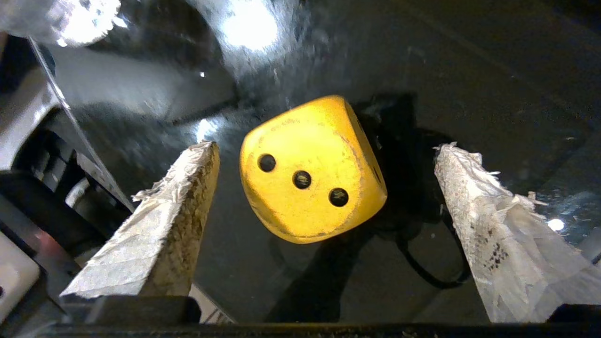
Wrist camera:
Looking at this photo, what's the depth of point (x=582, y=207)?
I'd say 14.1 cm.

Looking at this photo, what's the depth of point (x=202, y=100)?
I'd say 18.1 cm.

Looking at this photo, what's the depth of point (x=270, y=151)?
I'd say 11.0 cm.

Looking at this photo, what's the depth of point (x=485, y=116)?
I'd say 14.6 cm.

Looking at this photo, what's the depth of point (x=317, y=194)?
I'd say 10.9 cm.

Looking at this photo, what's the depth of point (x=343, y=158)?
I'd say 10.6 cm.

